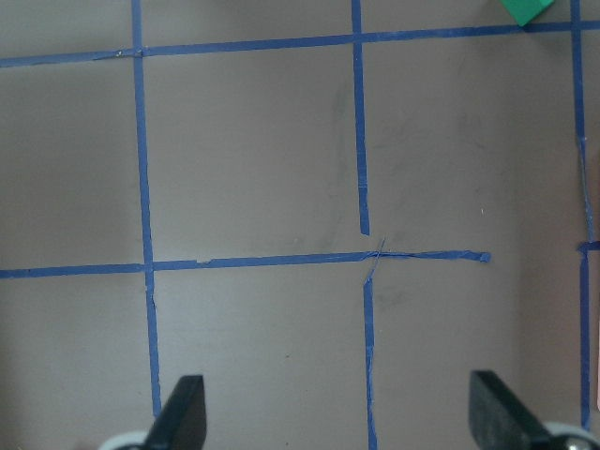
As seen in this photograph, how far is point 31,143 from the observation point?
1.581 ft

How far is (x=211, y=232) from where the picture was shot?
481mm

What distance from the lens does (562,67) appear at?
1.511 ft

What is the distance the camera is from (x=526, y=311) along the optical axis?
0.47 m

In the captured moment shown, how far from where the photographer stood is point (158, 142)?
0.48m

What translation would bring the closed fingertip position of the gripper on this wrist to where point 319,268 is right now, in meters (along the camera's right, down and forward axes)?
(0.008, -0.011, 0.320)

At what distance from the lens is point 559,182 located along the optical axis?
467 millimetres

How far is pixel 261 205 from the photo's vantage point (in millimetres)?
478

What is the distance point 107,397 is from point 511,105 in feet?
1.81

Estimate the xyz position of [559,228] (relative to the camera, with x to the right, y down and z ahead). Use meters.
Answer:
(0.279, 0.002, 0.469)

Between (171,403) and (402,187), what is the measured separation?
0.39 metres

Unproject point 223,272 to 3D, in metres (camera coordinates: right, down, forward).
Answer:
(-0.086, 0.051, 0.483)

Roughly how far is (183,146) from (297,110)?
0.13m

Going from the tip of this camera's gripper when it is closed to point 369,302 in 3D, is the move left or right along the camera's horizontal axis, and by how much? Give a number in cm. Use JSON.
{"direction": "right", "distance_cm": 6.4}

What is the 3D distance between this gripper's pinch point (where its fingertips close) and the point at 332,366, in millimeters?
340

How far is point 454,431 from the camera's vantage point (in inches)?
19.10

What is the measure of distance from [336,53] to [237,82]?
111 millimetres

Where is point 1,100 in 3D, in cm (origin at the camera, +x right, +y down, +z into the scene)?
(-33.3, -14.0, 48.1)

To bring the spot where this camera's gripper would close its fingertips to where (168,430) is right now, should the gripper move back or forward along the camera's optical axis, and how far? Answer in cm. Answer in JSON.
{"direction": "back", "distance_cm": 4.8}

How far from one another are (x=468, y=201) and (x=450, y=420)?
0.804 feet

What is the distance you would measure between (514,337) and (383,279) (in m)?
0.16

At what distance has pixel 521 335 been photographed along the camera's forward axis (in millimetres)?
477
